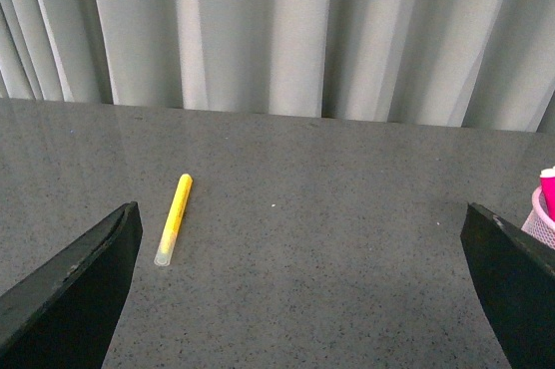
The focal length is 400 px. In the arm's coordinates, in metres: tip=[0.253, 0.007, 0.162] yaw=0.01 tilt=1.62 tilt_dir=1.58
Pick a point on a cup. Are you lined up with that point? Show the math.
Cup: at (553, 233)
Where the gripper would land, going straight down: below the image
Error right in the image ≈ 0.249 m
Error up in the image ≈ 0.183 m
Image right, in the arm's axes = (cos(yaw), sin(yaw)) = (cos(0.01), sin(0.01)) = (1.000, 0.010)
Image up, in the arm's axes = (-sin(yaw), cos(yaw)) = (-0.010, 1.000)
Move = error right · image right + error up · image up = 0.249 · (1.000, 0.010) + 0.183 · (-0.010, 1.000) = (0.247, 0.185) m
Target = tip + move = (0.253, 0.007) + (0.247, 0.185) = (0.500, 0.192) m
Distance to move = √(0.247² + 0.185²) = 0.309 m
Lined up (within 0.02 m)? 0.309 ≥ 0.02, so no
